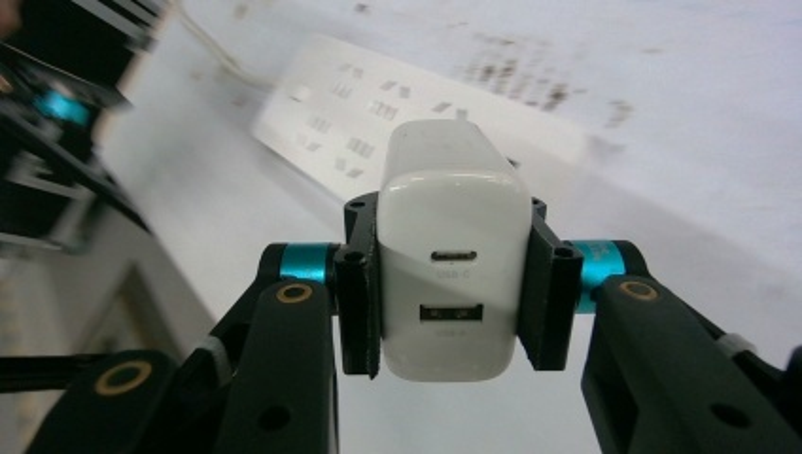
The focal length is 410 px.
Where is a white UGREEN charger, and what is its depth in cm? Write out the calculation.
Location: (454, 203)
Opposite edges: (381, 250), (524, 250)
Apparent size = 524 − 381 = 143 px
Real size ≈ 3.1 cm
Distance = focal length × real size ÷ apparent size = 410 × 3.1 ÷ 143 = 8.9 cm
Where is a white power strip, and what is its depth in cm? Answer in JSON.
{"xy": [348, 91], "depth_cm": 25.4}
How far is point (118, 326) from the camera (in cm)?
160.5
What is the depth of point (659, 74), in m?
0.193
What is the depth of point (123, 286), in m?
1.662
